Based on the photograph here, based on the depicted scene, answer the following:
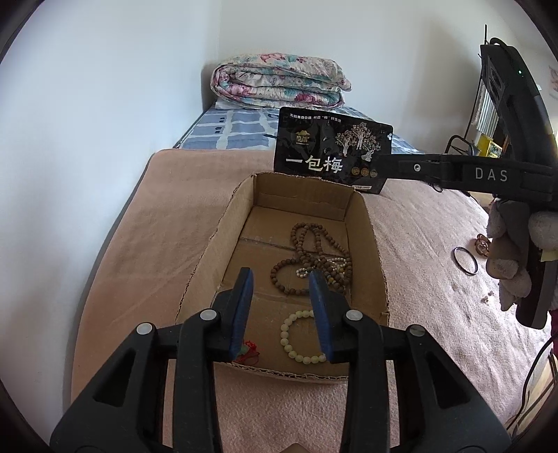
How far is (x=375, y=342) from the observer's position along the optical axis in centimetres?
6.0

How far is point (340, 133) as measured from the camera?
1.222ft

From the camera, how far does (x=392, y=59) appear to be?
1.202 m

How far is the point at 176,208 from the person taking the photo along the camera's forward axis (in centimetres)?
33.3

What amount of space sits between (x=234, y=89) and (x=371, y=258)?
1.010 metres

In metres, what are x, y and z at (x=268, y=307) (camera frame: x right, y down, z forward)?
(-0.013, 0.095, 0.218)

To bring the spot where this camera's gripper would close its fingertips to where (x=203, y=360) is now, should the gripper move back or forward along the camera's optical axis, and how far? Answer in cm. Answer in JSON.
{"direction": "back", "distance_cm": 7.7}

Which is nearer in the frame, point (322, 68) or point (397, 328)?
point (397, 328)

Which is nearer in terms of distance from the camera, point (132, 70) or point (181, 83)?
point (132, 70)

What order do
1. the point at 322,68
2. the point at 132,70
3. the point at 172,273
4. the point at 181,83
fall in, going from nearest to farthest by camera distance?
the point at 172,273 < the point at 132,70 < the point at 181,83 < the point at 322,68

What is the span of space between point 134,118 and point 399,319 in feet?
1.865

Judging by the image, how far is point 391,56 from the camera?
1.190 meters

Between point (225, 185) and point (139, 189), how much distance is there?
17.9cm

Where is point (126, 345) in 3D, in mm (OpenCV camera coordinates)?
(-57, 46, 54)

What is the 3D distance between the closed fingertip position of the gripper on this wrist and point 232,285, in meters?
0.125

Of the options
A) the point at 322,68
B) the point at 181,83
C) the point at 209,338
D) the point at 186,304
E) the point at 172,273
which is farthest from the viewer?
the point at 322,68

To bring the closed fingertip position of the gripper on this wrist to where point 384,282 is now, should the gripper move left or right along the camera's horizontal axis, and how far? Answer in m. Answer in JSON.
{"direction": "right", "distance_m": 0.101}

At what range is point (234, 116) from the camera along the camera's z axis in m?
0.864

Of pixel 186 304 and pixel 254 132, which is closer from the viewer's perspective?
pixel 186 304

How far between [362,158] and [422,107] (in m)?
1.852

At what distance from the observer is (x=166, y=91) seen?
46.9cm

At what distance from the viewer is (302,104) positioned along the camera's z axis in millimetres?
1030

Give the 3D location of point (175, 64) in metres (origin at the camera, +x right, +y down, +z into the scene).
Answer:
(-0.326, -0.488, 0.483)

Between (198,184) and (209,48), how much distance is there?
1.001 metres

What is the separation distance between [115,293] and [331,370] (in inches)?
10.29

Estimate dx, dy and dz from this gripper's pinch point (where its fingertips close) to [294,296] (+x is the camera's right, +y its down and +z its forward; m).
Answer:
(0.017, 0.051, 0.102)

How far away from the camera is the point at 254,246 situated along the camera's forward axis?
284 mm
